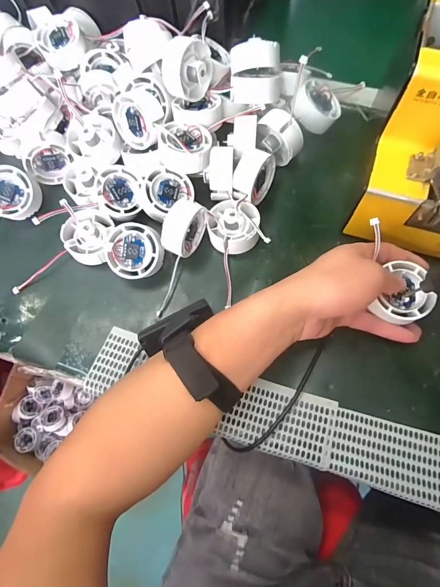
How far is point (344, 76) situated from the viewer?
66.3 centimetres

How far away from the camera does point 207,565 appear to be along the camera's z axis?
1.247ft

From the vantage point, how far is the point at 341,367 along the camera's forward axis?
307 mm

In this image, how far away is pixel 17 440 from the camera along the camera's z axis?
2.678 feet

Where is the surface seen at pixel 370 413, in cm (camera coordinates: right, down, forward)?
(13.2, 10.5, 29.2)

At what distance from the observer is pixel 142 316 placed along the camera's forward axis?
1.104 feet

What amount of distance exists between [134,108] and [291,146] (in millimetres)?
167

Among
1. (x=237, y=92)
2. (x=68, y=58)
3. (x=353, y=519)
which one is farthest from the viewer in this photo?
(x=353, y=519)

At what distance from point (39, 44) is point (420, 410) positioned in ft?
1.853

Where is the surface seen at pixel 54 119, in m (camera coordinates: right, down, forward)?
(-0.182, -0.191, 0.366)

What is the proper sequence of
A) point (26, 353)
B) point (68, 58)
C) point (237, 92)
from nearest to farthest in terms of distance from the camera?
point (26, 353), point (237, 92), point (68, 58)

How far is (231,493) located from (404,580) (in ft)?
0.762

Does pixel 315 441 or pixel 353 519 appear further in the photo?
pixel 353 519

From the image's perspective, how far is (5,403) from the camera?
2.685ft

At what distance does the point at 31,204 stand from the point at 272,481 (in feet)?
1.381

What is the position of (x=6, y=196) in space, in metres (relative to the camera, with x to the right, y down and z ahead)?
(-0.231, -0.104, 0.360)

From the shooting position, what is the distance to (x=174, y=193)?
0.350 meters

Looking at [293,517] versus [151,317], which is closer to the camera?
[151,317]

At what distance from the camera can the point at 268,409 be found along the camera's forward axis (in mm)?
296

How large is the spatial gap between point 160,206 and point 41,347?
0.601 ft

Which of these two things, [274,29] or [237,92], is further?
[274,29]

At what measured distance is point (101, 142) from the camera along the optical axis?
36.5cm

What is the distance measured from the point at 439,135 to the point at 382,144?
42 millimetres
